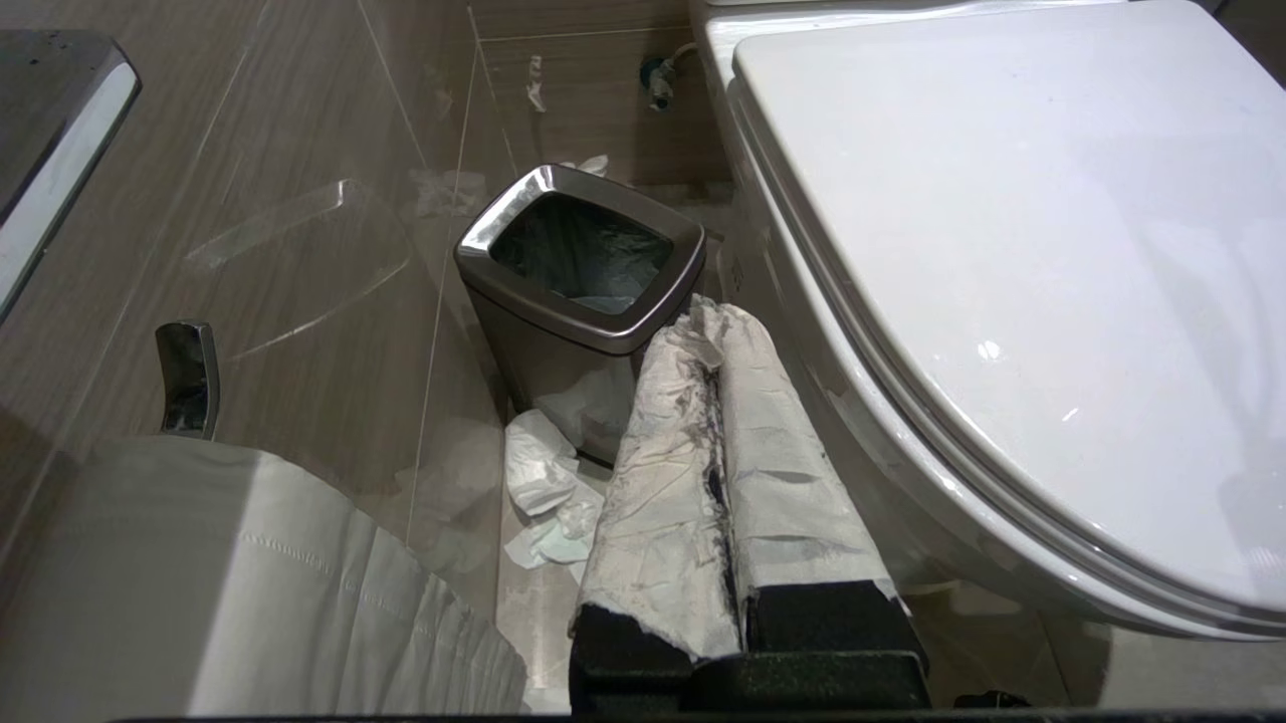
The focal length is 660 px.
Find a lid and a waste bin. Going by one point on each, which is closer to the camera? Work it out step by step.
Lid: pixel (1025, 159), depth: about 46.8 cm
Waste bin: pixel (578, 254), depth: about 77.2 cm
Comparison: 46.8 < 77.2
Answer: lid
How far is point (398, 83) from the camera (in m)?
0.574
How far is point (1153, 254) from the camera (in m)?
0.414
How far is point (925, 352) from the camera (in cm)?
38.4
